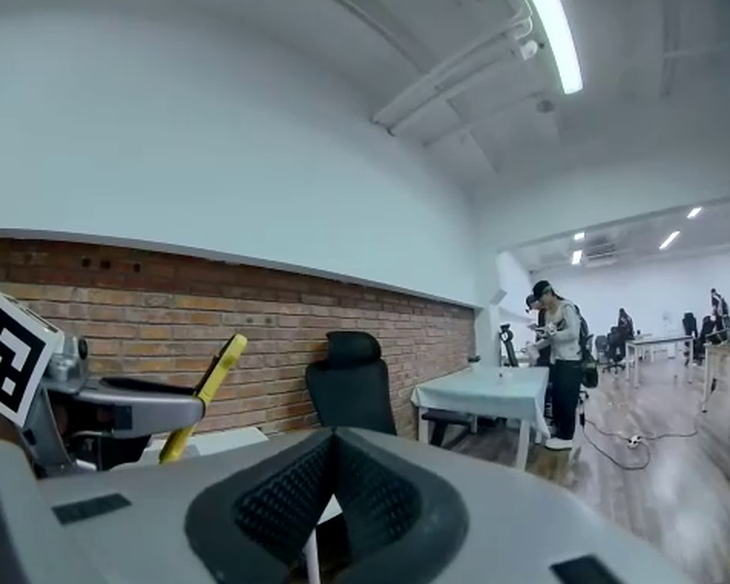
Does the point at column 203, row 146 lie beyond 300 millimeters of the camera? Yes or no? yes
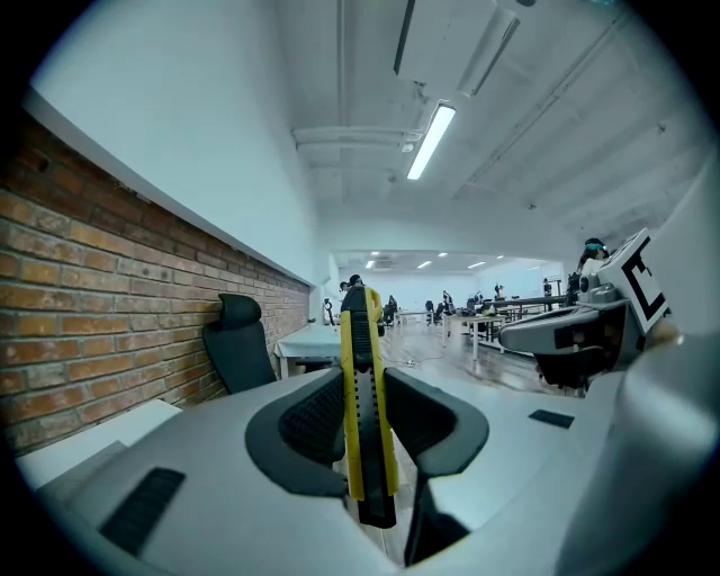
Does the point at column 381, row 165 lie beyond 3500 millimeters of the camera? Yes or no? no
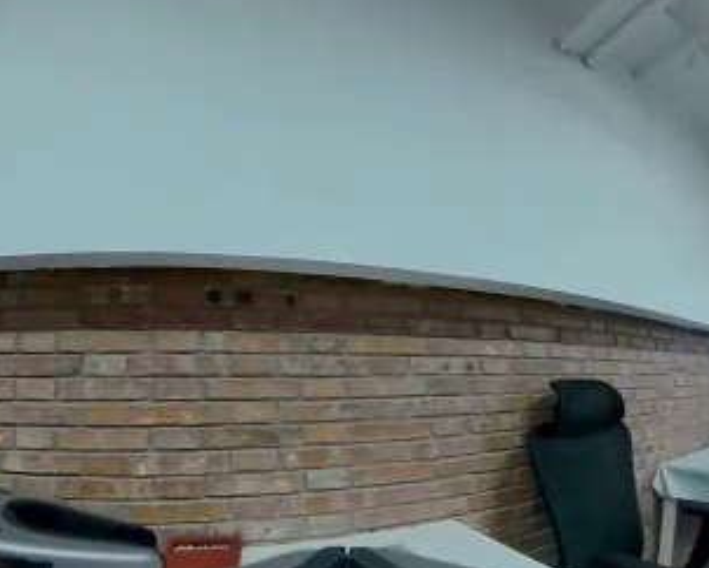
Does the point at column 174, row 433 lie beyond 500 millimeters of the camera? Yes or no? yes
